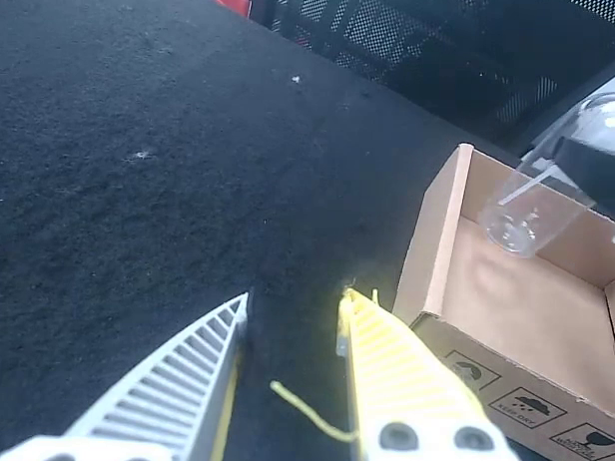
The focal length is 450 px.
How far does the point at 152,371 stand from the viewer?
0.095 meters

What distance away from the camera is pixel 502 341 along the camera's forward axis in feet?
0.826

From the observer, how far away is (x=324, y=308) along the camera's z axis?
22.6 cm

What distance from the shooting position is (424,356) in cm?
10.2

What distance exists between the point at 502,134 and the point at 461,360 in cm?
46.1

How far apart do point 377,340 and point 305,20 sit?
20.92 inches

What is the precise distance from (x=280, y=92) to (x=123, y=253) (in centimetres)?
17.6

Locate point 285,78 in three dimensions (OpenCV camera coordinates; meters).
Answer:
(-0.017, -0.115, 0.341)

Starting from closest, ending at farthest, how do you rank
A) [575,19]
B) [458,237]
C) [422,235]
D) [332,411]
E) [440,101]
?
[332,411] → [422,235] → [458,237] → [575,19] → [440,101]

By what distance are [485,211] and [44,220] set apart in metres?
0.238

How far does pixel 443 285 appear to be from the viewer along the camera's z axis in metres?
0.194

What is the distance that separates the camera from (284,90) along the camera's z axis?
1.085ft

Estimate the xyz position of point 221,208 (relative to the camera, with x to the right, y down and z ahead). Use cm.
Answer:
(-4.6, -1.2, 24.3)

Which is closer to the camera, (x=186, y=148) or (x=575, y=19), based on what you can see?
(x=186, y=148)

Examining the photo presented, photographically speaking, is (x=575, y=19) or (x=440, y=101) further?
(x=440, y=101)

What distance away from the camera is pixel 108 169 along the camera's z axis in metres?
0.234

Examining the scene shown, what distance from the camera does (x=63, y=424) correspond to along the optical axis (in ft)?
0.524

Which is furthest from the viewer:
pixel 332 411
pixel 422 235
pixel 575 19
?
pixel 575 19

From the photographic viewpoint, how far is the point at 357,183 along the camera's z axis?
29.4 cm

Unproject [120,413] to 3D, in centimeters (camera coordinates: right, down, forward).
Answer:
(-3.4, 3.3, 8.3)

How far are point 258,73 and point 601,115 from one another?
220mm

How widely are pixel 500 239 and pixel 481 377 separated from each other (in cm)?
11.7

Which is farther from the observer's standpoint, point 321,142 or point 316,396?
point 321,142
